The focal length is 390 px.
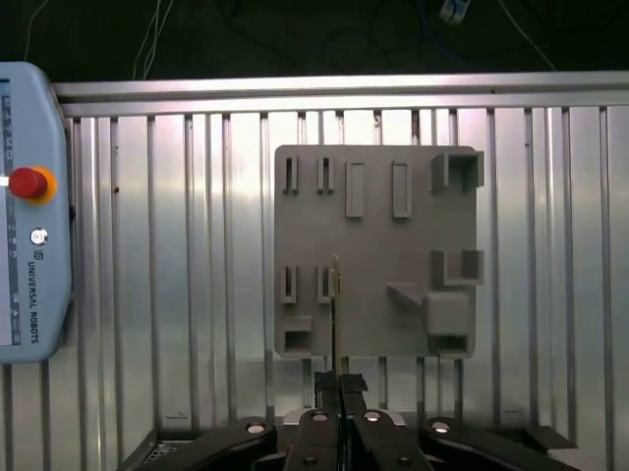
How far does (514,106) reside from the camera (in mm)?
409

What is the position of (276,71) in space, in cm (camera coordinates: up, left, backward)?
(54.3, 11.5, -123.6)

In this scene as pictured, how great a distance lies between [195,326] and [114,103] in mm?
251

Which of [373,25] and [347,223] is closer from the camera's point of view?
[347,223]

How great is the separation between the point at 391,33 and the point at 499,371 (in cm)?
115.2

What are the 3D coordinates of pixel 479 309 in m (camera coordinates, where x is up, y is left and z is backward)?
(-0.072, -0.174, -0.406)

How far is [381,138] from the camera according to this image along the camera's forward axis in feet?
1.34

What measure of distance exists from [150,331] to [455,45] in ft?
4.16

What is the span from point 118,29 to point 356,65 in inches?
30.79

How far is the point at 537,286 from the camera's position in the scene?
407 millimetres

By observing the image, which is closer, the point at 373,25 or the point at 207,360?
the point at 207,360

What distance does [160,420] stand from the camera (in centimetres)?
40.7

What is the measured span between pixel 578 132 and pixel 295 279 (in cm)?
33.5

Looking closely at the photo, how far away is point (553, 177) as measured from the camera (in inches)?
16.03

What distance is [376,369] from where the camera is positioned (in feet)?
1.33

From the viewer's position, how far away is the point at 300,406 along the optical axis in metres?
0.41

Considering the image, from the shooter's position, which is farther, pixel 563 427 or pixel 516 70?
pixel 516 70

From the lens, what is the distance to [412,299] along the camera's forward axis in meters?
0.31

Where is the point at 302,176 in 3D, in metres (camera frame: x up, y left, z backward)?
(0.067, 0.011, -0.401)

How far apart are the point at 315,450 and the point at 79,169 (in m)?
0.42

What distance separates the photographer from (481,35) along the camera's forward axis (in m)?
1.24
